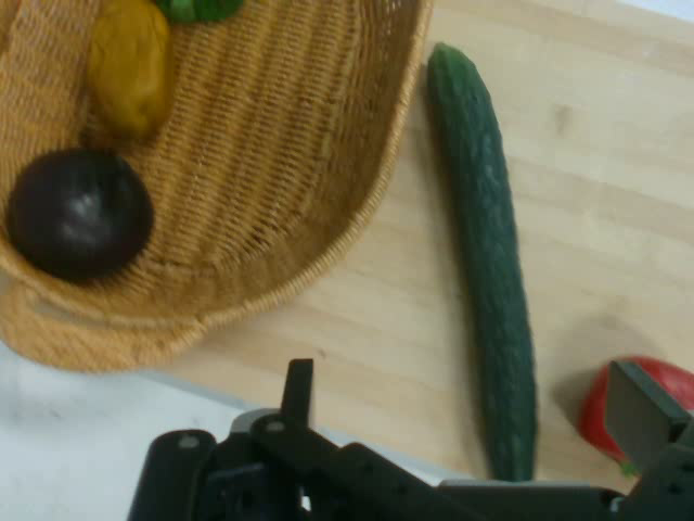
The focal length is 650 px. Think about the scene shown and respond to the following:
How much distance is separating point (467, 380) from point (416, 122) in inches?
7.14

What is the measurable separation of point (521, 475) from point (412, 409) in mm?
74

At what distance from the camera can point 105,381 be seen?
0.420 metres

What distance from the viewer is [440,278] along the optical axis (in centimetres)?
43.8

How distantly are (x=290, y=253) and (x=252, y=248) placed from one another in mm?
26

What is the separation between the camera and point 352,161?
44.1 cm

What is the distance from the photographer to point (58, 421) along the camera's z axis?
0.415 meters

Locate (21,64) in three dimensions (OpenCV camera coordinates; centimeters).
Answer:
(-21.3, -12.8, 43.2)

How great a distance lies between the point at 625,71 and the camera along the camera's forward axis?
0.470 metres

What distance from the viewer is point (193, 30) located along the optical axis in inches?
18.42

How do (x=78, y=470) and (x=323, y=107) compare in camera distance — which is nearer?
(x=78, y=470)

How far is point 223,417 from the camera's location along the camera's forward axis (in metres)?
0.415

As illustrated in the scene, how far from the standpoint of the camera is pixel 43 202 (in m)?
0.369

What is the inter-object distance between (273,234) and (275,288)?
2.89 inches

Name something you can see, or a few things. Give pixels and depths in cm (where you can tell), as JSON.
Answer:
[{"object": "basket", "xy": [283, 197], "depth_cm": 44.4}, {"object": "red pepper", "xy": [596, 417]}, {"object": "long cucumber", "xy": [488, 249], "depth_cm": 40.8}, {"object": "wooden board", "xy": [608, 162], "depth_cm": 45.6}]

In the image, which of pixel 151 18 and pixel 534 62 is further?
pixel 534 62

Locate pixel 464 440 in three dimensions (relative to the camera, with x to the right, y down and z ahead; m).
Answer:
(0.074, 0.114, 0.416)

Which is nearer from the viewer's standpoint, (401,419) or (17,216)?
(17,216)
